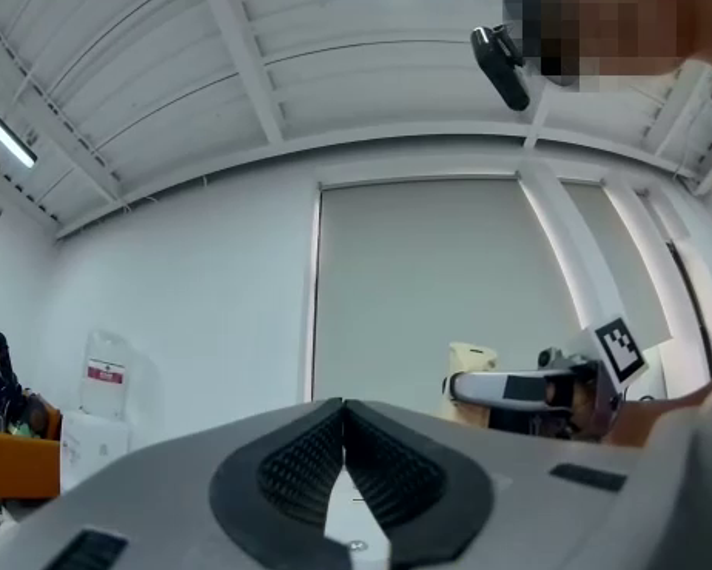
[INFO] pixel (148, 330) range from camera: 116.2 centimetres
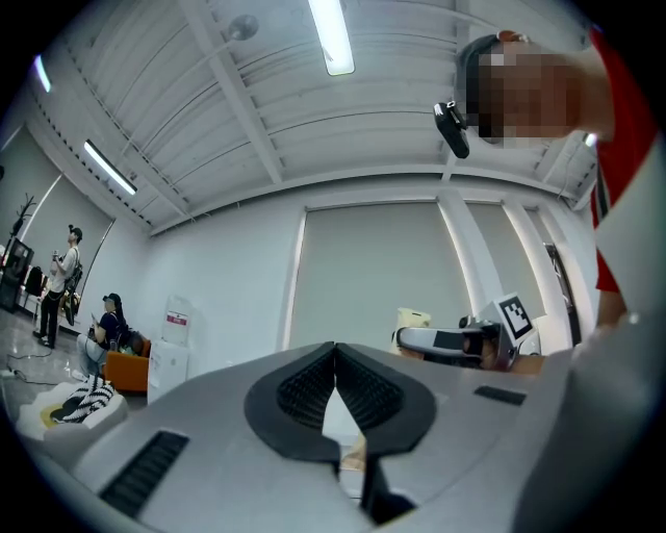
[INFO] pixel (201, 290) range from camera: 148.5 centimetres
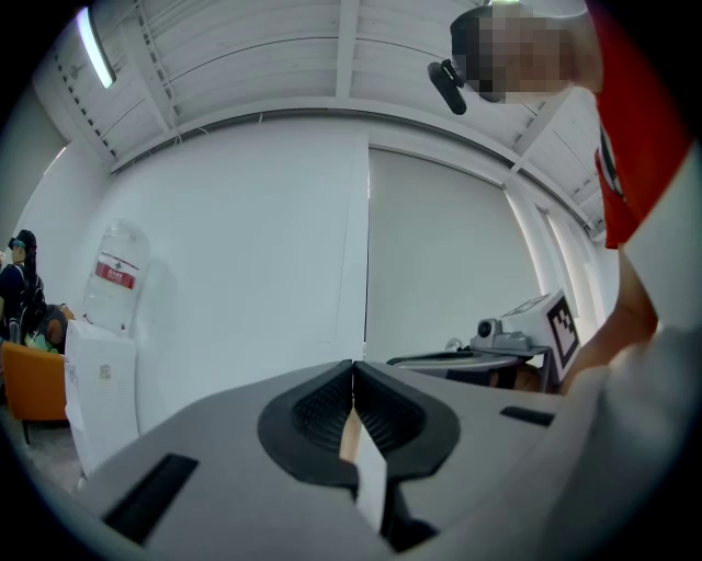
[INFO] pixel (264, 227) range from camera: 67.7 centimetres
